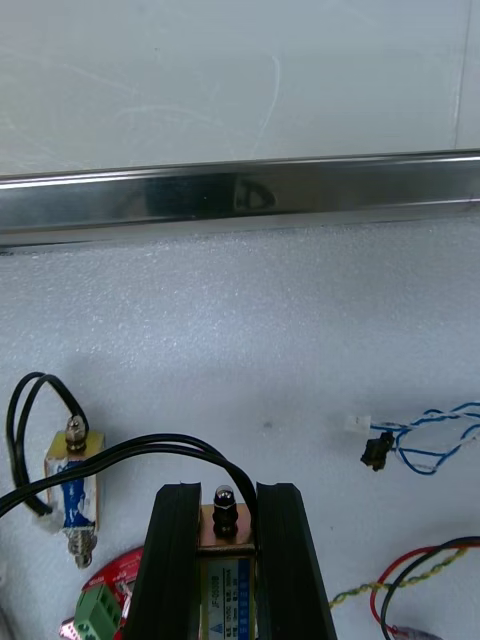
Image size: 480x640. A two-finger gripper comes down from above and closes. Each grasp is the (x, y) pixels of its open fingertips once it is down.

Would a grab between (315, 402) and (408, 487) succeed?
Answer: Yes

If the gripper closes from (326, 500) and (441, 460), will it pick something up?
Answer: No

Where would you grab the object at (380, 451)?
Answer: [[334, 423], [402, 456]]

